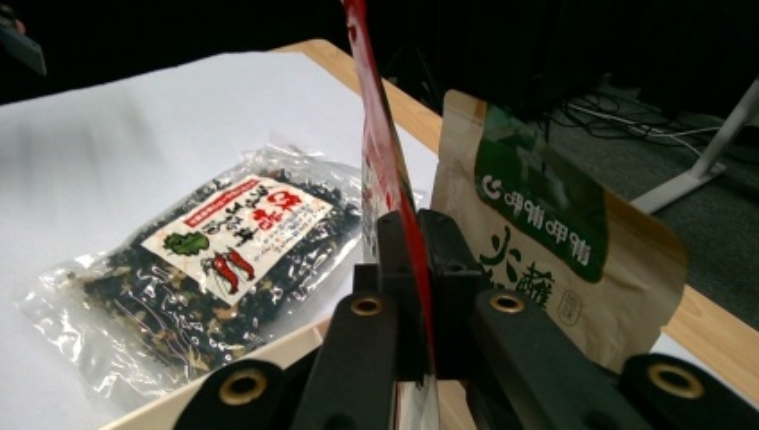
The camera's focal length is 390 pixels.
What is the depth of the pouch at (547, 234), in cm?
17.0
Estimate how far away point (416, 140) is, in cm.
45.0
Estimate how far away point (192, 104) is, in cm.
51.5
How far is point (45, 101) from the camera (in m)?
0.526
